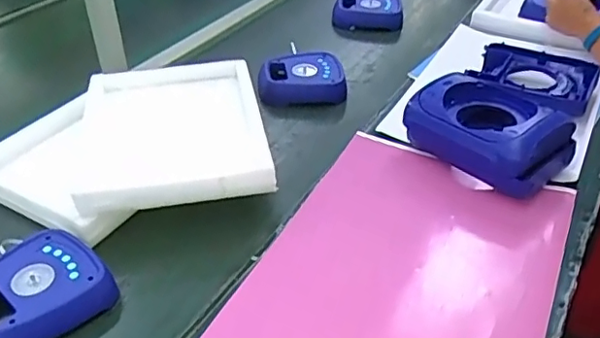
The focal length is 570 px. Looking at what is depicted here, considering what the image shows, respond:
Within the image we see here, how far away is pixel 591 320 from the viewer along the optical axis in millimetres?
1383

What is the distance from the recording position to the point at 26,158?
874 mm

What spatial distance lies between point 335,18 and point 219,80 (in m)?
0.45

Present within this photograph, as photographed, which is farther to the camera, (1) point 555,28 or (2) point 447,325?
(1) point 555,28

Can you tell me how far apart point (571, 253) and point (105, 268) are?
0.62 m

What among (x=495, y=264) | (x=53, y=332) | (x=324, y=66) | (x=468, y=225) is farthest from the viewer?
(x=324, y=66)

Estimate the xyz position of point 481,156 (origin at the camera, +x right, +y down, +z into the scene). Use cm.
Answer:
(26.5, -1.8, 82.9)

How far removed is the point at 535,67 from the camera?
1105mm

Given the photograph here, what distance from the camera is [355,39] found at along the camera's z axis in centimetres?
132.5

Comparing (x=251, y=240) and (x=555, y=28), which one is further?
(x=555, y=28)

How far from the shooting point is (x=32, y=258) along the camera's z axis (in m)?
0.74

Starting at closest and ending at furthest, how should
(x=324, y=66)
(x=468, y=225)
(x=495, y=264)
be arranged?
(x=495, y=264), (x=468, y=225), (x=324, y=66)

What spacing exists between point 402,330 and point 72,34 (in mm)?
1288

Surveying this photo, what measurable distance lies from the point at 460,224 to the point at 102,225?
1.693 ft

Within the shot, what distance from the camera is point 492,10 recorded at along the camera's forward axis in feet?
4.14

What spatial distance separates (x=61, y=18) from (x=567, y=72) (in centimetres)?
127.9

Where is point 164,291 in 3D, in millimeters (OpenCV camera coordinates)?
(-185, 168, 774)

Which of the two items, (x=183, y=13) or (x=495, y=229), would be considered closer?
(x=495, y=229)

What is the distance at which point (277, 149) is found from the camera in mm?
978

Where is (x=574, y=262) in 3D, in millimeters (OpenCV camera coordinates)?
(361, 123, 747)

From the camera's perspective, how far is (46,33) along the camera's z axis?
1583 millimetres

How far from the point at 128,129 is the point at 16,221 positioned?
21.8 cm

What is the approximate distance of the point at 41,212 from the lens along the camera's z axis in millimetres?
812
